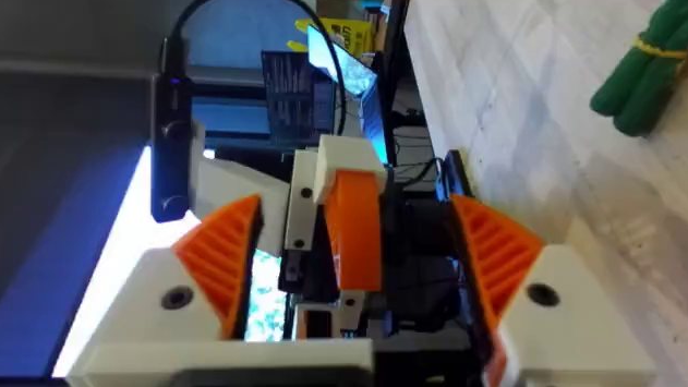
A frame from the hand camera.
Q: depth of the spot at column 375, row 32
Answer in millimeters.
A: about 1709mm
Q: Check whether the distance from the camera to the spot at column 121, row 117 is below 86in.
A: no
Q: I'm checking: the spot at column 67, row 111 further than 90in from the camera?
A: yes
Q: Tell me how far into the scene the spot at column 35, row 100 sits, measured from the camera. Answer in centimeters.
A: about 310.4cm
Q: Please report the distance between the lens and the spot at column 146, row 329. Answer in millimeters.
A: about 101mm
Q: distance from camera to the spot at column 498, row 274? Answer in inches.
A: about 4.8in
